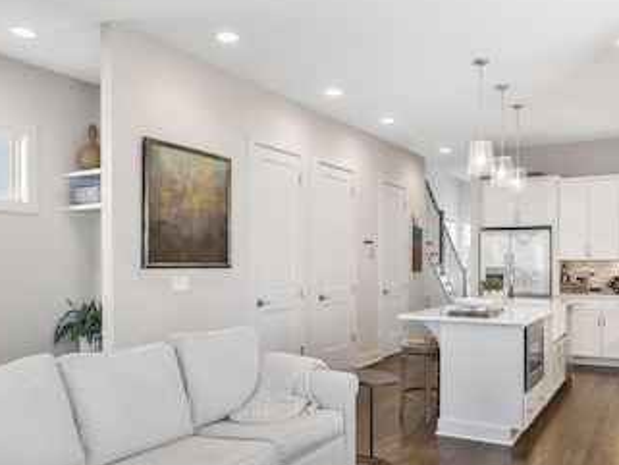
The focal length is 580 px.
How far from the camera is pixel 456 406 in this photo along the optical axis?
4.28 meters

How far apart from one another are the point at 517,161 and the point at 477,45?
12.7 ft

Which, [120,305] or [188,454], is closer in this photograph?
[188,454]

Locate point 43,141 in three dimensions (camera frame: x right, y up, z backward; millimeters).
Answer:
(-2192, 743, -5052)

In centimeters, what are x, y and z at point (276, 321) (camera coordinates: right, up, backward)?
(-30, -84, -550)

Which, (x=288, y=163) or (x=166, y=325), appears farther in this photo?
(x=288, y=163)

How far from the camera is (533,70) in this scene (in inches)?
191

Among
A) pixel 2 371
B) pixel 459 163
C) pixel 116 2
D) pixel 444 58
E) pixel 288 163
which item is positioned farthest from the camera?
pixel 459 163

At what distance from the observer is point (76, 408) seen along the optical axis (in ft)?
8.32

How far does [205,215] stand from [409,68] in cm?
208

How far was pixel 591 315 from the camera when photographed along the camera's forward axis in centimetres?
700

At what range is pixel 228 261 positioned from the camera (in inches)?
195

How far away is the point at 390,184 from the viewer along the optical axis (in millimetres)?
7745

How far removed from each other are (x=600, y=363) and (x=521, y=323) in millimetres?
3848

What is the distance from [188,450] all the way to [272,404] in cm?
71

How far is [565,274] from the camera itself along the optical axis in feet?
25.0

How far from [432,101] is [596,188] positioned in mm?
2788

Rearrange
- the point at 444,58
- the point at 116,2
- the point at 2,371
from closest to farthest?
the point at 2,371 → the point at 116,2 → the point at 444,58

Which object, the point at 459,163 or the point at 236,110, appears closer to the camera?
the point at 236,110

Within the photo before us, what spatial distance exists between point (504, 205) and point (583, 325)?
1850 millimetres

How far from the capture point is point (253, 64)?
4.93m

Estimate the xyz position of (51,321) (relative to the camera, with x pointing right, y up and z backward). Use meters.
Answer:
(-2.15, -0.75, -5.03)

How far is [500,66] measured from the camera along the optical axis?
4.79 meters
